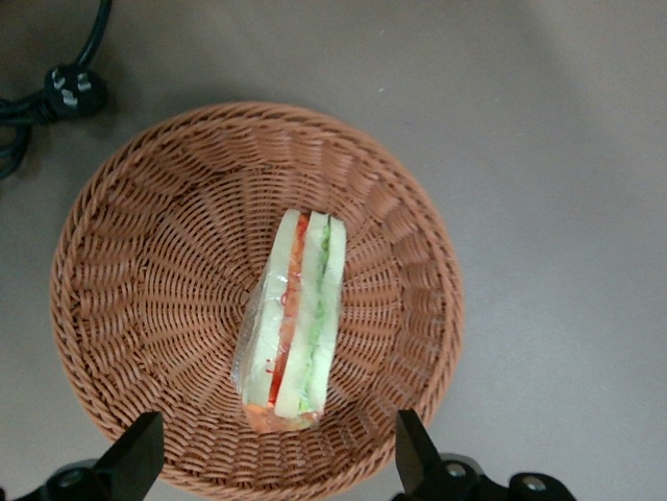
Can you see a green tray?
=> No
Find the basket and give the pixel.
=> column 157, row 261
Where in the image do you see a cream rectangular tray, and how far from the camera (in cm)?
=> Cream rectangular tray not visible
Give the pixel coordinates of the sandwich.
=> column 296, row 317
